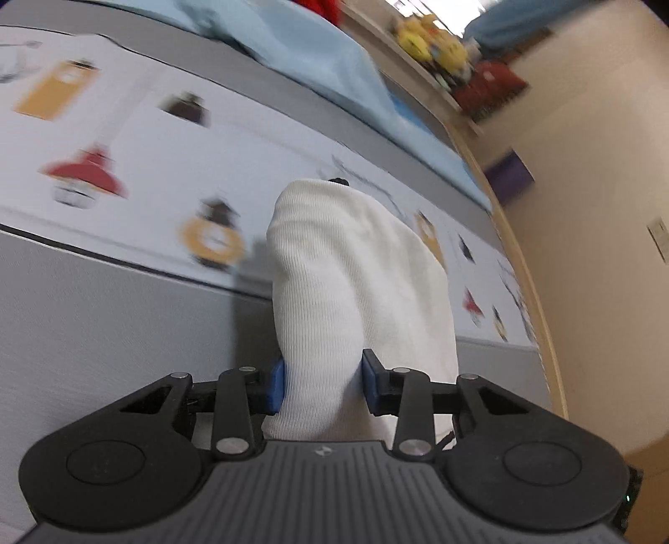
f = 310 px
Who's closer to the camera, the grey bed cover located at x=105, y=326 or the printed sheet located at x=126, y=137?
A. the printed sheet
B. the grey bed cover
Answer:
B
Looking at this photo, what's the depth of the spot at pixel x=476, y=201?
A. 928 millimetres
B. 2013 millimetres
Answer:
A
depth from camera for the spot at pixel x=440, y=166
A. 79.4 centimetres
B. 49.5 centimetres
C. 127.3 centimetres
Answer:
A
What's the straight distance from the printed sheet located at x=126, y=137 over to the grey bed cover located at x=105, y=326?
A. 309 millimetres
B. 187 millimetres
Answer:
B
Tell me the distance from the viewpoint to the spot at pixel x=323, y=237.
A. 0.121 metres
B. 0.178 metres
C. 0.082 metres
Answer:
B
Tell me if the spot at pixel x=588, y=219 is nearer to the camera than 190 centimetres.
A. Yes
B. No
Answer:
A
